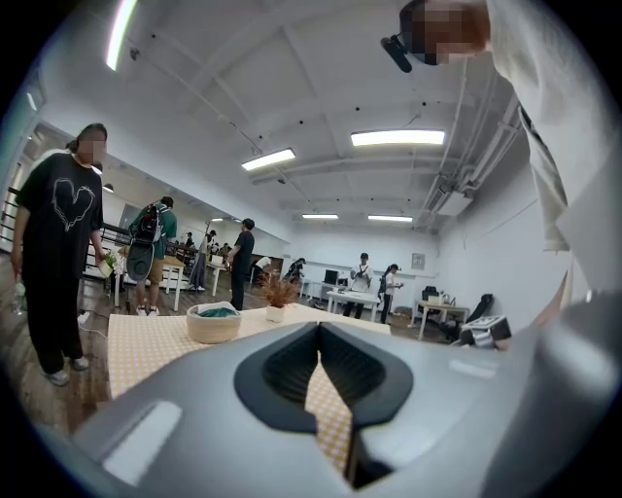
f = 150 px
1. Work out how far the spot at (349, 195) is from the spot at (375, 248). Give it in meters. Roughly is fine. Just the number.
2.10
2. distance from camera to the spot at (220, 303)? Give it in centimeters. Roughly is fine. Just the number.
47
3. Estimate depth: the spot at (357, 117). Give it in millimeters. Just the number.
1912
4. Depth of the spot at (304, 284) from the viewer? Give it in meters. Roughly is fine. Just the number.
5.42
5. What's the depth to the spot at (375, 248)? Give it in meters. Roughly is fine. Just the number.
4.89
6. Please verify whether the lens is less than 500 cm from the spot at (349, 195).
yes
